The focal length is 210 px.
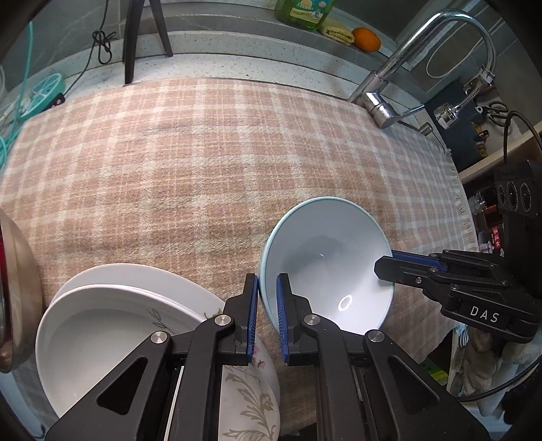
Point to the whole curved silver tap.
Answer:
[402, 55]

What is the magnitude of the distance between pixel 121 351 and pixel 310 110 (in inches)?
13.07

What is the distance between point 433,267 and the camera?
0.111m

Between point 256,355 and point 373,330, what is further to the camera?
point 256,355

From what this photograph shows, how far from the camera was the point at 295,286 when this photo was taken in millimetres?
153

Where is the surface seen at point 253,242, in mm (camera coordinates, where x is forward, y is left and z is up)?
(176, 11, -15)

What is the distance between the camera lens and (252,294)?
0.321 feet

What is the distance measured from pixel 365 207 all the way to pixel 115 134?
0.957ft

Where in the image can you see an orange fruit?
(365, 39)

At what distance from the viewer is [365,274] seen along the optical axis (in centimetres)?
15.6

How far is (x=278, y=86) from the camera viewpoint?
247mm

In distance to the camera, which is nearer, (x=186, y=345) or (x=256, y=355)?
(x=186, y=345)

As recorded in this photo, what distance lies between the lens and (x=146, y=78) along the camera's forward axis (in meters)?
0.229

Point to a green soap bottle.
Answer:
[301,12]

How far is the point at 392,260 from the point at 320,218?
0.211 ft

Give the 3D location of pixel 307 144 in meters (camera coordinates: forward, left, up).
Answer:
(0.225, -0.046, 0.094)

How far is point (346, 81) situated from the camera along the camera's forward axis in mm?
383

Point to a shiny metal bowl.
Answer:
(15, 291)

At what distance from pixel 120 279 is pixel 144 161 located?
0.364 feet

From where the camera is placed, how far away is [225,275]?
0.532 ft

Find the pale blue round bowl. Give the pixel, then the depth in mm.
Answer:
(325, 257), 162 mm

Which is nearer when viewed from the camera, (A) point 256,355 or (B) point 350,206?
(A) point 256,355
